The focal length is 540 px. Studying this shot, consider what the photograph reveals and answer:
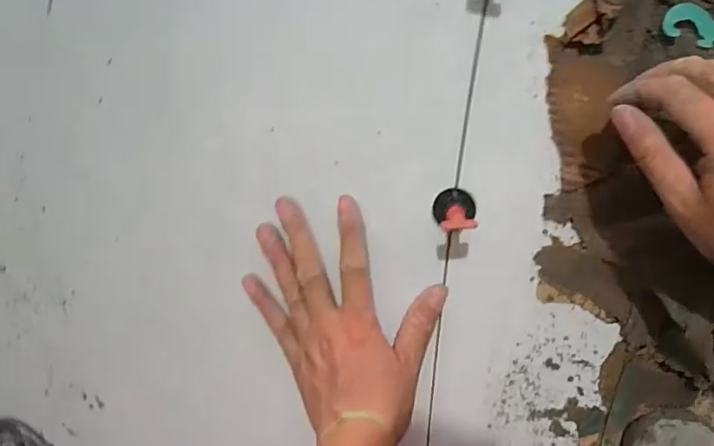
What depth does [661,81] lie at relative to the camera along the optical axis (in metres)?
0.275

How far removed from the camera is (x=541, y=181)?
397 millimetres

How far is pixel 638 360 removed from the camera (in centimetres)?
40.6

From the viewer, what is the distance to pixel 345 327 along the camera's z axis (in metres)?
0.409

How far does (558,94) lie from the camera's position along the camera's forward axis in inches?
14.84

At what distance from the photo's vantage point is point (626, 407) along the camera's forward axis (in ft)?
1.389

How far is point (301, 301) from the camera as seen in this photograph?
0.424 meters
